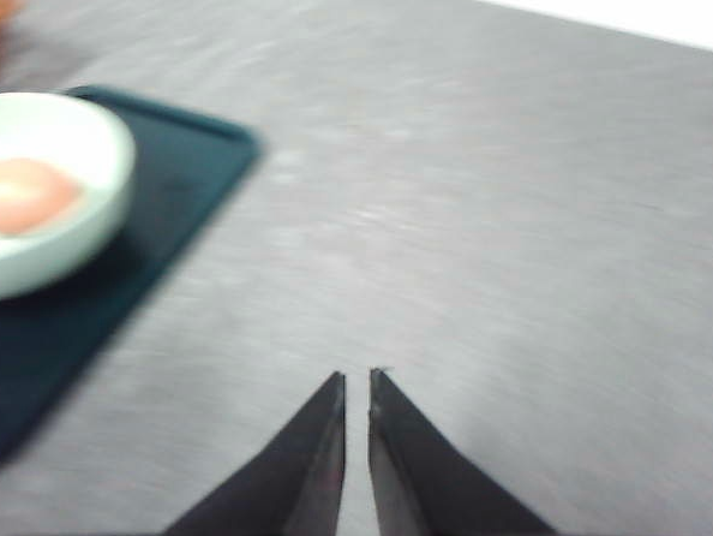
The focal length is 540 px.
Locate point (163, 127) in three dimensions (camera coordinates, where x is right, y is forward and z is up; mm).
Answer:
(-139, 391, 101)

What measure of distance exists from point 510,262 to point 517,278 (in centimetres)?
1.3

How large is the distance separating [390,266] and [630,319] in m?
0.141

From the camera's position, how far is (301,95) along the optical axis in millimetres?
441

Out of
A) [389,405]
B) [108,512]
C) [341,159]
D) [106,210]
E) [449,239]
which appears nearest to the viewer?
[389,405]

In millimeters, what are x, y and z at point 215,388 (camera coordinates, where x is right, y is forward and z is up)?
(-68, 264, -58)

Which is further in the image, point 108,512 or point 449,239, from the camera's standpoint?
point 449,239

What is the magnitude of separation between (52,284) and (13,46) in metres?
0.282

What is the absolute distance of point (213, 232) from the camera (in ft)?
1.090

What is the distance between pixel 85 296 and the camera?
0.289m

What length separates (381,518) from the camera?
106 mm

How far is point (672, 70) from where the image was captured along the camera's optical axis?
0.523 metres

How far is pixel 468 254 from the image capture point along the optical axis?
338 millimetres

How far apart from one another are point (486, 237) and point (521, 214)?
37 millimetres

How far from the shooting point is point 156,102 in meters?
0.405

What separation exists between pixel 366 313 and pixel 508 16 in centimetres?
42.7

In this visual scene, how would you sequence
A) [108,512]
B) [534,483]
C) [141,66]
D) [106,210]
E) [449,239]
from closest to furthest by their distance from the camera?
1. [108,512]
2. [534,483]
3. [106,210]
4. [449,239]
5. [141,66]

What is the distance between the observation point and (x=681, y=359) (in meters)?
0.299

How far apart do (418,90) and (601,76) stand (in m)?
0.181

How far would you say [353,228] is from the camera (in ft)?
1.129

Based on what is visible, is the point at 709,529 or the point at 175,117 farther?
the point at 175,117

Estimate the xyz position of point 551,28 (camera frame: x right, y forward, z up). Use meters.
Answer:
(0.202, 0.560, 0.248)

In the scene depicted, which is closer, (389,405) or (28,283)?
(389,405)
